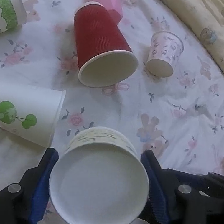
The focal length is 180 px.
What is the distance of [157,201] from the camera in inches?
3.28

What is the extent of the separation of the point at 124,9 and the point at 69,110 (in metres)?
0.29

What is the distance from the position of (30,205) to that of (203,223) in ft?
0.25

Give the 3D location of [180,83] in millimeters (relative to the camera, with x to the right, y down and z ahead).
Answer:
(147, -60, 367)

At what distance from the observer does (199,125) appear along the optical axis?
35.2 centimetres

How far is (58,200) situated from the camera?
0.259ft

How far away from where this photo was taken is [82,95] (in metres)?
0.27

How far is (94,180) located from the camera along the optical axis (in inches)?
3.30

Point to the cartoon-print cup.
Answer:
(99, 181)

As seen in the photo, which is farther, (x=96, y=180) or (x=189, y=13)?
(x=189, y=13)

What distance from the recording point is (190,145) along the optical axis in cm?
32.0

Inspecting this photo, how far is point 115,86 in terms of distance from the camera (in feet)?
0.97

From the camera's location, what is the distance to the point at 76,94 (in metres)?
0.27

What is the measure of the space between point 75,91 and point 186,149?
0.22 meters

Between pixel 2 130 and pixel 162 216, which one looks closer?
pixel 162 216

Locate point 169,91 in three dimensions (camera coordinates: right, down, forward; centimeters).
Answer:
(11.5, -4.1, 34.9)

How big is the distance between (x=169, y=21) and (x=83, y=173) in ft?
1.49

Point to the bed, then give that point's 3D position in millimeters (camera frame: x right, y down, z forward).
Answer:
(172, 107), at (115, -8, 336)
